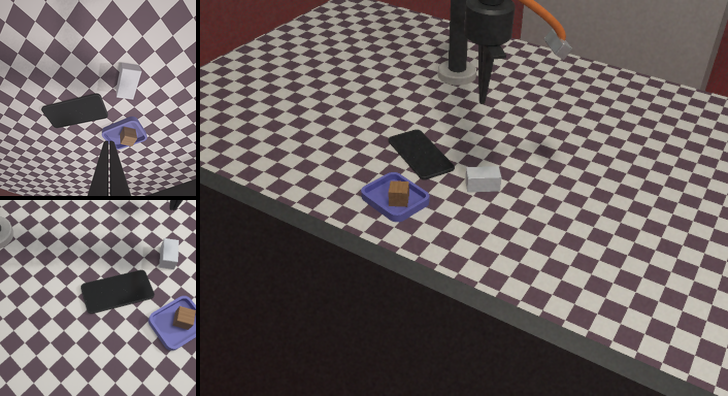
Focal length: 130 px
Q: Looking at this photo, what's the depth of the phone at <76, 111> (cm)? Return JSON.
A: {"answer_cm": 32}
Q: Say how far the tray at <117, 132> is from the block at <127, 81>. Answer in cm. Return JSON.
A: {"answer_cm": 17}
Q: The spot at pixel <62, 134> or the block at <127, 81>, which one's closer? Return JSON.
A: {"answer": "block at <127, 81>"}
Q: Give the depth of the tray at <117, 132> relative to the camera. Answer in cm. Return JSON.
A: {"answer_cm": 35}
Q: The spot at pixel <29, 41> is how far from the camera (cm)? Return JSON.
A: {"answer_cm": 24}
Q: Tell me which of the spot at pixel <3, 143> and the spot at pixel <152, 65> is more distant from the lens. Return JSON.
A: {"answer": "spot at pixel <3, 143>"}
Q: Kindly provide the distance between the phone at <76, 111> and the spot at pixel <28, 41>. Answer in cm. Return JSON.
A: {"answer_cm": 17}
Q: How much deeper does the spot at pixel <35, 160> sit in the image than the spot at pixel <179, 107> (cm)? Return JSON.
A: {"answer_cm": 18}
